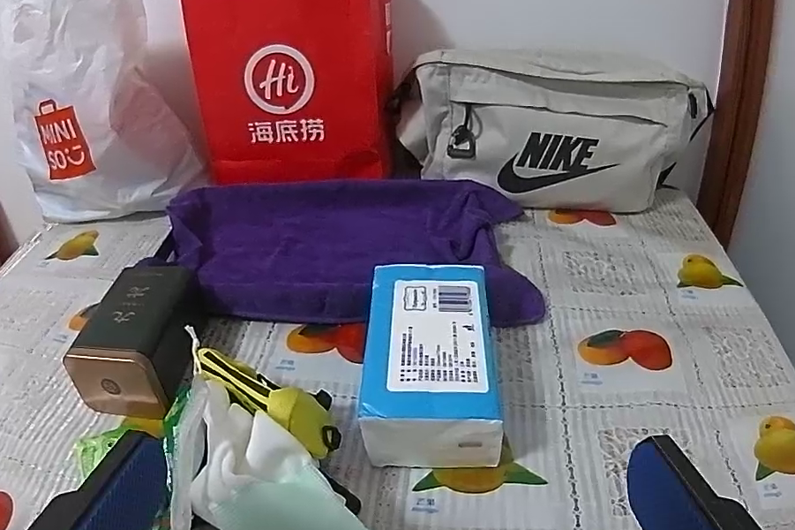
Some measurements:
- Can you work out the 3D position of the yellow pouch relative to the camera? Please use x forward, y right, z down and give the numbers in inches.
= (12.3, -3.1, 2.6)
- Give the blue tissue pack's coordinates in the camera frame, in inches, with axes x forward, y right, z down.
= (14.0, 0.9, 2.1)
